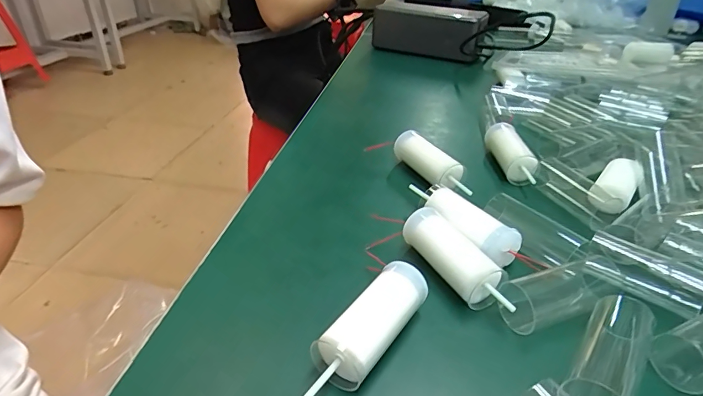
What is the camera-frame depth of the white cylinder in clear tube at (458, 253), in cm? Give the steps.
Edge pixels: (413, 212), (514, 312)
True size across the view ≈ 6.4 cm
Size in the image = √((514 - 413)² + (312 - 212)²) = 142 px
Focal length ≈ 430 px
Depth = focal length · true size / size in the image = 430 · 6.4 / 142 = 19.4 cm
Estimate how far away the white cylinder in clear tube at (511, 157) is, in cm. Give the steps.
Edge pixels: (494, 123), (534, 184)
True size across the view ≈ 4.9 cm
Size in the image = √((534 - 494)² + (184 - 123)²) = 73 px
Depth = focal length · true size / size in the image = 430 · 4.9 / 73 = 28.9 cm
